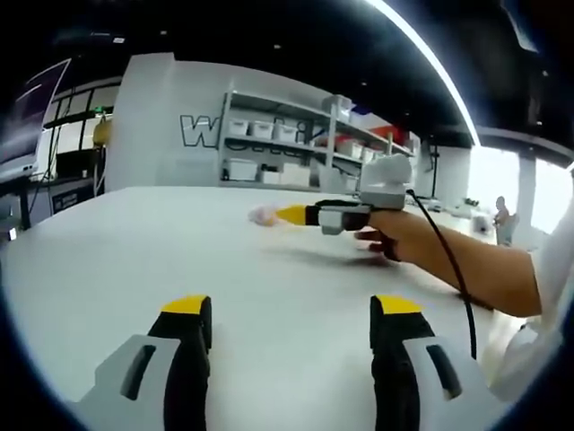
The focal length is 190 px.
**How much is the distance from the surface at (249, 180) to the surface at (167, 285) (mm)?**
2426

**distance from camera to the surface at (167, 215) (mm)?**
366

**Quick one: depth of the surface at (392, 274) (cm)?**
22.6

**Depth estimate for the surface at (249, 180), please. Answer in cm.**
248.1

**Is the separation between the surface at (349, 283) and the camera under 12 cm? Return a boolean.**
false

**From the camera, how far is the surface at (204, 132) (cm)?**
234.7

